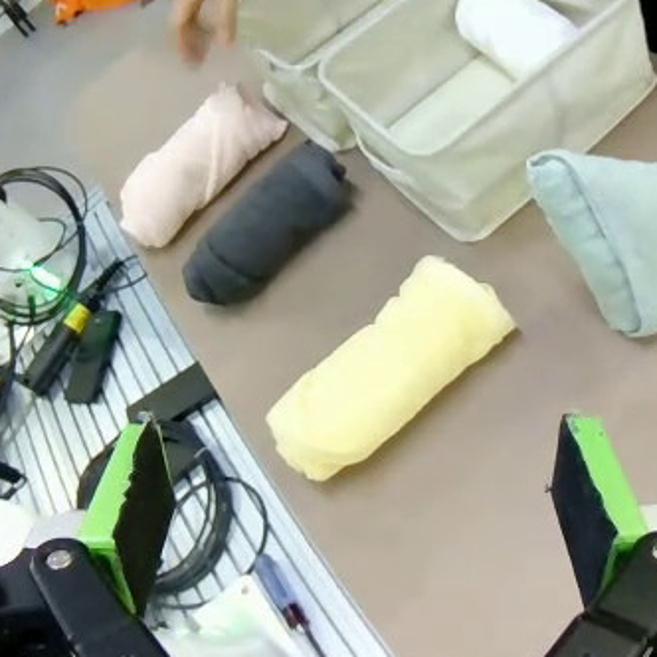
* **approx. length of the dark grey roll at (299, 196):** 21.2 cm
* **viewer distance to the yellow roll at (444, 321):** 58.9 cm
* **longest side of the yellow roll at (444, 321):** 21.9 cm
